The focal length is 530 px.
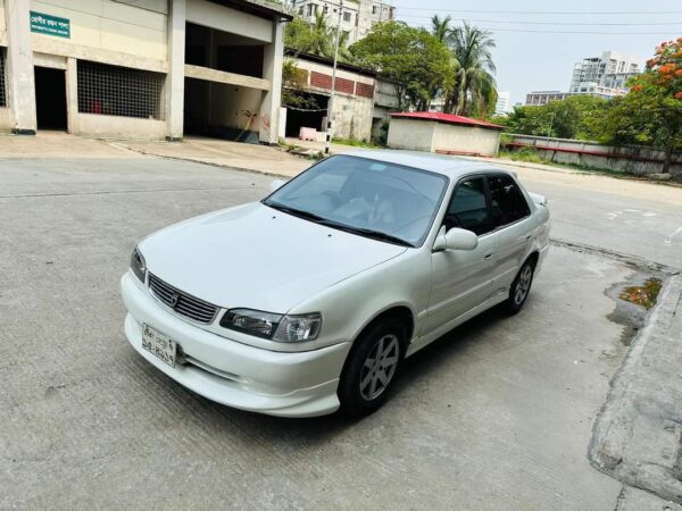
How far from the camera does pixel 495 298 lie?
479 centimetres

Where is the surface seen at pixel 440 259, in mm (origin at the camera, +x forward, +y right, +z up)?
(3639, 684, -27)

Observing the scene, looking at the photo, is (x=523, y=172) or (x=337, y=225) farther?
(x=523, y=172)

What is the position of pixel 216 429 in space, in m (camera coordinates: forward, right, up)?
(2.99, -0.70, -0.99)

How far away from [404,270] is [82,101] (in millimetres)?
19665

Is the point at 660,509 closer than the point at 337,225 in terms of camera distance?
Yes

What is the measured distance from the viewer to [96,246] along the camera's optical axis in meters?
5.95

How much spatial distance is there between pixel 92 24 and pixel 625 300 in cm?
1924

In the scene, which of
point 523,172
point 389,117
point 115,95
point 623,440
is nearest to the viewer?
point 623,440

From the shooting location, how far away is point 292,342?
2.70 metres

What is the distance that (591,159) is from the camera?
127ft

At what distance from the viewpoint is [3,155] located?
13.0 metres

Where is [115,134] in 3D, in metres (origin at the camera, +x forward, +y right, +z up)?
(20.11, -8.58, 4.60)

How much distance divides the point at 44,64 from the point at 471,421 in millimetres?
19397

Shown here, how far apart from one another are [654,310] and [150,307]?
5.47 meters

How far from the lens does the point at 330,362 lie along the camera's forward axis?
2.84m

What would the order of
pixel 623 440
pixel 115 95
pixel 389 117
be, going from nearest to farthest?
pixel 623 440 < pixel 115 95 < pixel 389 117

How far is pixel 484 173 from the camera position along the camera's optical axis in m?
4.56

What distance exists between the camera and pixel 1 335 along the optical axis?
3.72 m

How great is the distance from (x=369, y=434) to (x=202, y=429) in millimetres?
970

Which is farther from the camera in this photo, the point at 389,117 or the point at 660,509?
the point at 389,117

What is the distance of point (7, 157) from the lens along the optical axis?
499 inches

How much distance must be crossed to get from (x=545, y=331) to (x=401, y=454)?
280 cm
